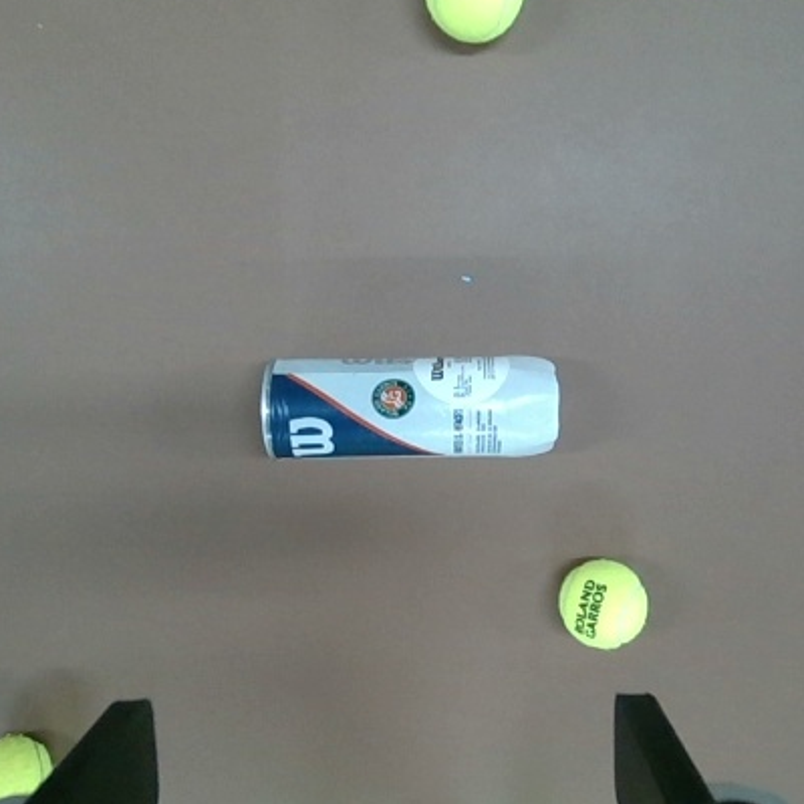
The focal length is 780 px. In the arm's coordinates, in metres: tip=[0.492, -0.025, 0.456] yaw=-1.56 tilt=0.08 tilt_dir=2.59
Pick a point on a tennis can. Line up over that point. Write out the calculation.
Tennis can: at (412, 408)
Going straight down, the gripper lands at: (439, 408)
Error right in the image ≈ -0.019 m
Error up in the image ≈ 0.001 m
Image right, in the arm's axes = (cos(yaw), sin(yaw)) = (cos(-1.56), sin(-1.56)) = (0.011, -1.000)
Image up, in the arm's axes = (-sin(yaw), cos(yaw)) = (1.000, 0.011)
Move = error right × image right + error up × image up = -0.019 × (0.011, -1.000) + 0.001 × (1.000, 0.011) = (0.001, 0.019) m
Goal = tip + move = (0.492, -0.025) + (0.001, 0.019) = (0.493, -0.006) m
Distance to move = √(0.001² + 0.019²) = 0.019 m
Lined up to begin with (within 0.02 m)? 0.019 < 0.02, so yes
